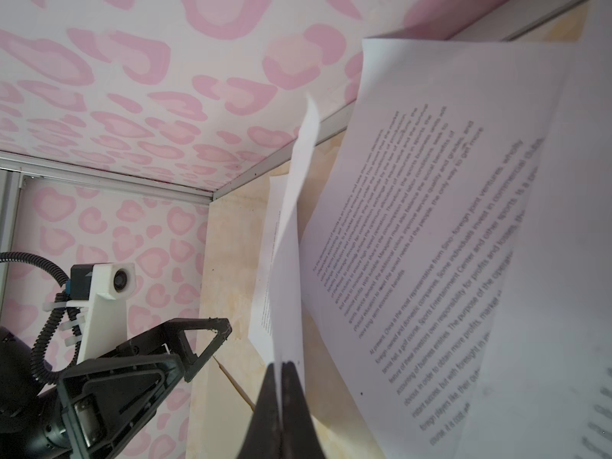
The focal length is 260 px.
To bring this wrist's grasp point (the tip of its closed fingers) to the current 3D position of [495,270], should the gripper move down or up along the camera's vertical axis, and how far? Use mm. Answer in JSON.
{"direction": "up", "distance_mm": 33}

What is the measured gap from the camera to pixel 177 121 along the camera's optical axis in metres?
0.31

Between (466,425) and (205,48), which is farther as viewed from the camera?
(205,48)

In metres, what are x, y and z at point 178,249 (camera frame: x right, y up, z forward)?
(-0.343, -0.052, 0.655)

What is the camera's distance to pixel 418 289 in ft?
0.52

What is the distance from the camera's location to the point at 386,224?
7.18 inches

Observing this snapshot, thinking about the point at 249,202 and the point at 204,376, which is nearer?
the point at 249,202

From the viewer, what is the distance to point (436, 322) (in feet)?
0.49

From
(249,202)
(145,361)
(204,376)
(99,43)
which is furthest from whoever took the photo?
(204,376)

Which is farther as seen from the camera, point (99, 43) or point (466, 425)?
point (99, 43)

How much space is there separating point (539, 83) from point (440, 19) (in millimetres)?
78

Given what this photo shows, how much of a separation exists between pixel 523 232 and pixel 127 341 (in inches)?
11.51

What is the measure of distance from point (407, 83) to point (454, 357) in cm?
15.8

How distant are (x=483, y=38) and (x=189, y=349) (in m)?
0.33

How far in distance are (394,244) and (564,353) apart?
0.09m

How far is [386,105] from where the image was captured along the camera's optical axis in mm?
193

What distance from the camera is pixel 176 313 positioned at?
0.65 m

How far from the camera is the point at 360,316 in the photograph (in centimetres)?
19.2

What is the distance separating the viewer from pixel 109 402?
161mm

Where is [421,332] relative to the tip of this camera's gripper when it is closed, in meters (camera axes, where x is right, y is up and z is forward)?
(0.076, -0.005, 0.061)

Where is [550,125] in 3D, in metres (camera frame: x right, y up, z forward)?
(0.102, 0.041, 0.120)

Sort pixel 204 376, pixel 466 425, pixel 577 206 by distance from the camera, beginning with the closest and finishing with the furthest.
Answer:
pixel 577 206 → pixel 466 425 → pixel 204 376

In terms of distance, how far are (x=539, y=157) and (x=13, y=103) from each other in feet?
1.67

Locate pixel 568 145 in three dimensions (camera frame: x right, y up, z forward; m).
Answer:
(0.104, 0.032, 0.115)

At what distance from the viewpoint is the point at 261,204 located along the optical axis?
1.167 ft

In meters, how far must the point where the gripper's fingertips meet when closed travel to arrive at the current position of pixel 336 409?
0.14

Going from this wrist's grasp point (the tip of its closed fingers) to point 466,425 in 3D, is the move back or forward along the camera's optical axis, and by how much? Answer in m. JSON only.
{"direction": "forward", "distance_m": 0.039}
